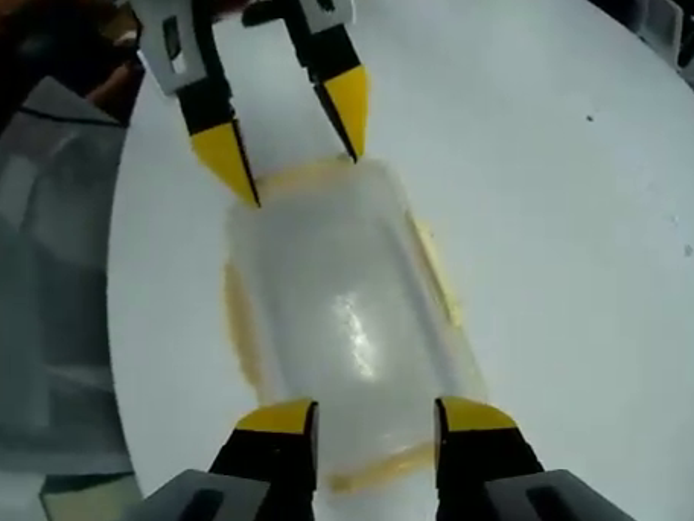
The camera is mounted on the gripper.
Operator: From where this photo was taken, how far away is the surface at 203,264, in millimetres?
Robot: 257
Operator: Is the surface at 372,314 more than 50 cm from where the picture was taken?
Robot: No.
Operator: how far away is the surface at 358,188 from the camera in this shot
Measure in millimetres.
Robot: 274
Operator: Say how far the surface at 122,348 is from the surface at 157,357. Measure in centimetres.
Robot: 4.5
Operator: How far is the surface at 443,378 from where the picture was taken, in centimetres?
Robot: 20.6
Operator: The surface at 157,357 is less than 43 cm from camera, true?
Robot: Yes.
